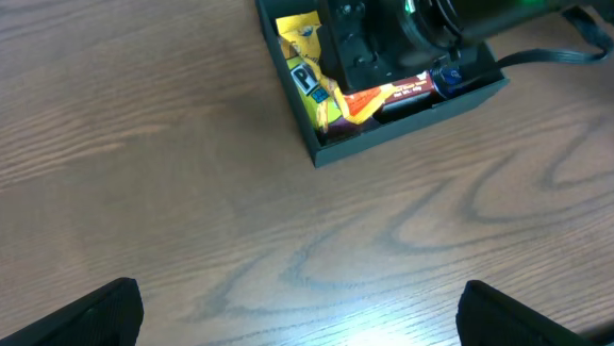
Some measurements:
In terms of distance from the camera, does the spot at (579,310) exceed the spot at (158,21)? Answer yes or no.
no
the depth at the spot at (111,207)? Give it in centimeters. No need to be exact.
40 cm
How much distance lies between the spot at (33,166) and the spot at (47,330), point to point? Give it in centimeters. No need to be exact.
45 cm
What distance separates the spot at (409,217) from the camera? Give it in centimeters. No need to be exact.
39 cm
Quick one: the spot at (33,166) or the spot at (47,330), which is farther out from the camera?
the spot at (33,166)
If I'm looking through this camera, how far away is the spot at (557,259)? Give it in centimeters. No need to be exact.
38 cm
